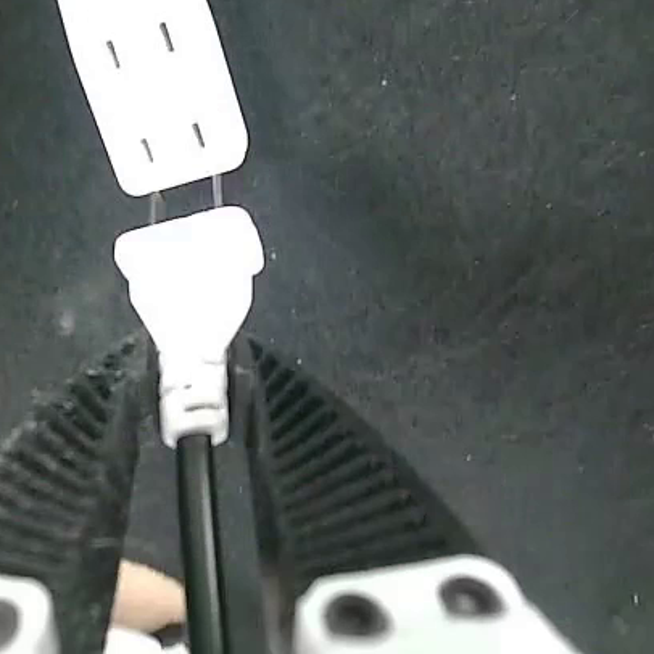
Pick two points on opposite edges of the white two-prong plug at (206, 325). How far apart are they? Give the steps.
True size: about 3.2 cm
Edge pixels: (179, 219), (226, 398)
Size in pixels = sqrt((226 - 179)^2 + (398 - 219)^2) = 185 px
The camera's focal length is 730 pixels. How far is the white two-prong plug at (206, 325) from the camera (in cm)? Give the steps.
Depth = focal length * true size / size in pixels = 730 * 3.2 / 185 = 12.6 cm
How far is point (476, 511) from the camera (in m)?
0.225
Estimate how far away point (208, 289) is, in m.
0.123
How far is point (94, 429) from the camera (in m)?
0.103
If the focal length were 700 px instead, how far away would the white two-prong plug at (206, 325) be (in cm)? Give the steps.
Depth = focal length * true size / size in pixels = 700 * 3.2 / 185 = 12.1 cm
